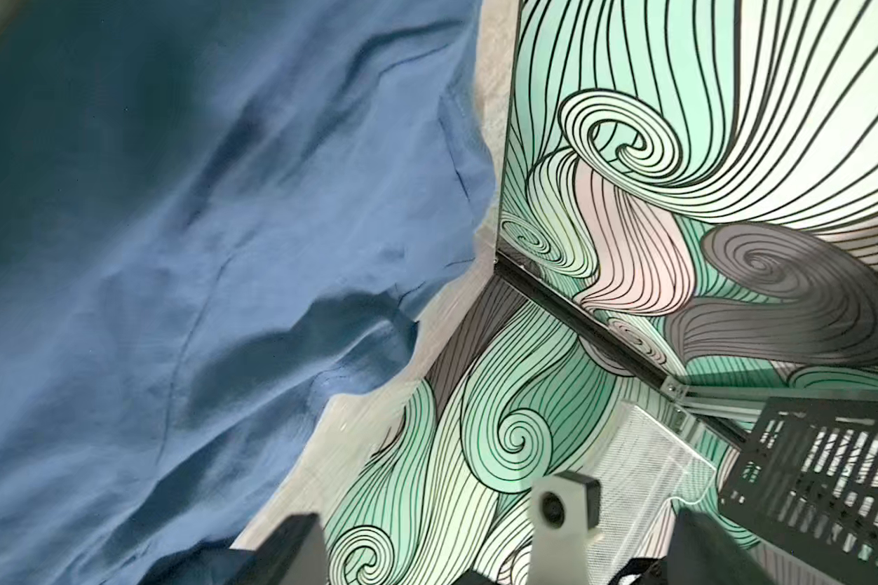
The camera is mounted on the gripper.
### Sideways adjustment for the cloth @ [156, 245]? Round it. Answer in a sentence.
The horizontal offset in the image from the tool tip to the cloth is 8 cm left.

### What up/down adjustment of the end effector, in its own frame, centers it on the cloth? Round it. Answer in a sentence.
Measured in the wrist cam image, the cloth's vertical distance from the end effector's aim line is 4 cm up.

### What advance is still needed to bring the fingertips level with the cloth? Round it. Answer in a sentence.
To be level with the cloth, the gripper must still advance 4 cm.

